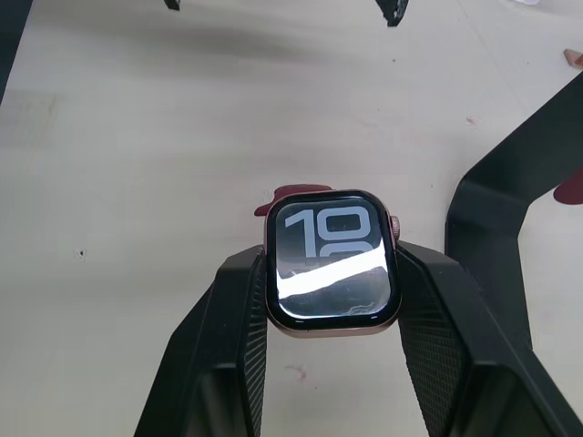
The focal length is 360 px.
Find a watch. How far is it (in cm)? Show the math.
Position in the image: (332, 273)
Opposite edges: (266, 261), (395, 259)
Size in pixels = √((395 - 266)² + (261 - 259)²) = 129 px
Physical size ≈ 3.3 cm
Depth = focal length × physical size / size in pixels = 360 × 3.3 / 129 = 9.2 cm
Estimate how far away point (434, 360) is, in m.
0.069
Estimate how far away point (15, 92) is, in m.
0.221
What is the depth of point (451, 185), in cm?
26.5
